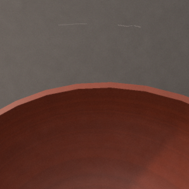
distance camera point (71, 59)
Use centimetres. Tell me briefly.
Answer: Roughly 20.1 cm from the viewpoint.
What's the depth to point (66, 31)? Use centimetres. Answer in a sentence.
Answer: I'd estimate 21.4 cm.
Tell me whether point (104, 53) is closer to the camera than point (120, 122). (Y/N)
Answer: N.
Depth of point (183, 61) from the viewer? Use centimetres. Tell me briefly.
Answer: Looks like 19.5 cm.
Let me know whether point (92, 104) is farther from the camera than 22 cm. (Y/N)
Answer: N.
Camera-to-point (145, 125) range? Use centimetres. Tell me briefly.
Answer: 13.7 cm or so.
